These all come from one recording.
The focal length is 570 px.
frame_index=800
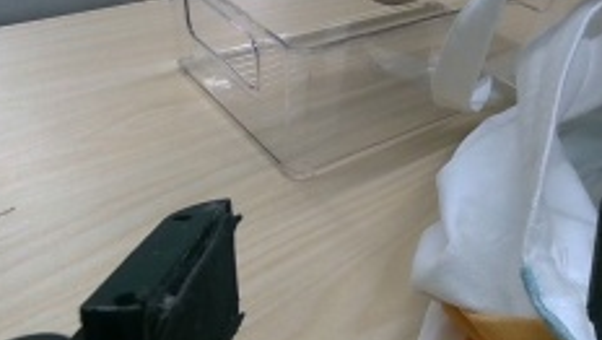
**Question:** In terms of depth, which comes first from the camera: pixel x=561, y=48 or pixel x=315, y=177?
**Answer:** pixel x=561, y=48

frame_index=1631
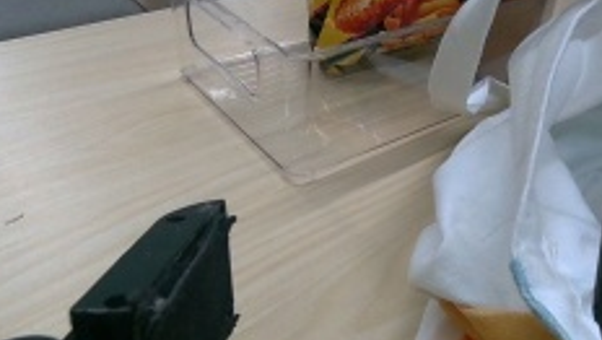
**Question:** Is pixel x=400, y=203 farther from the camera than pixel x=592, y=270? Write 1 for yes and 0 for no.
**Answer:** 1

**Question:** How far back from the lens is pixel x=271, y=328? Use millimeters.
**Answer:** about 241 mm

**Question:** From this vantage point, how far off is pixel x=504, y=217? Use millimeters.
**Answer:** about 191 mm

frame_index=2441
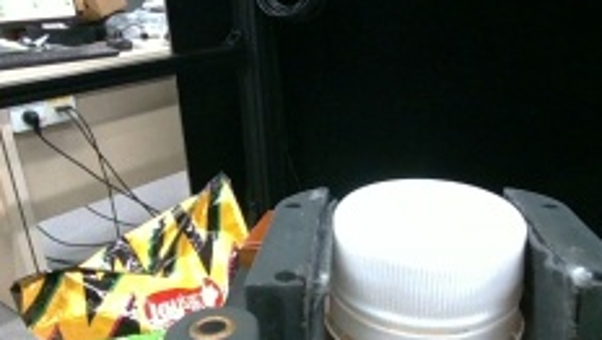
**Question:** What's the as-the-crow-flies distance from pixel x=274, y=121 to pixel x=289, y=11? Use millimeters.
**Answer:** about 300 mm

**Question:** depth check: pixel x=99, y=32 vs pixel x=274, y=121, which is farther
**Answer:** pixel x=99, y=32

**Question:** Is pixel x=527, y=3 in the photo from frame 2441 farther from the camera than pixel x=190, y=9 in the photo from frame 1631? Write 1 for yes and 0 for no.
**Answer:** 1

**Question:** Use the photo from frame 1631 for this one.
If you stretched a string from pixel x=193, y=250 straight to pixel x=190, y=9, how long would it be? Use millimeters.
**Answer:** about 297 mm

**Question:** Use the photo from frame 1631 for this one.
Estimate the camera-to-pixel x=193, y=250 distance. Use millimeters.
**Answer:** about 80 mm

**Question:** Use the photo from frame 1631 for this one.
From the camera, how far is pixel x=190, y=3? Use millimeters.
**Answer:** about 348 mm

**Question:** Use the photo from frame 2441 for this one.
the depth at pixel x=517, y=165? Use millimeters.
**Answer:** about 1161 mm

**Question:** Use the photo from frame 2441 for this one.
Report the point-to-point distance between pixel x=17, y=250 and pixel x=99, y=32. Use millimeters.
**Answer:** about 758 mm

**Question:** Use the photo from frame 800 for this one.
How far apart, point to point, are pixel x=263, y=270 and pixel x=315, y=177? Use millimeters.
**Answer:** about 73 mm

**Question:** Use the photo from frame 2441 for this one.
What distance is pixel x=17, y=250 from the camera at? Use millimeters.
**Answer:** about 1636 mm

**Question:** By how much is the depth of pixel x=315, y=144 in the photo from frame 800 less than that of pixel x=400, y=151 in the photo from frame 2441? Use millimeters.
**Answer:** 1028 mm

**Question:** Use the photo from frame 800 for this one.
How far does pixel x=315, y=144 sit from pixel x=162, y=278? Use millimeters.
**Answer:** about 242 mm

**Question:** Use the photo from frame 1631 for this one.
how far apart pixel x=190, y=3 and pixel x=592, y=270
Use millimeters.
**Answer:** about 276 mm

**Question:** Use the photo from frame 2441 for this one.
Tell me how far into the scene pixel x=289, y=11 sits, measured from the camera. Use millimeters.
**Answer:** about 1331 mm

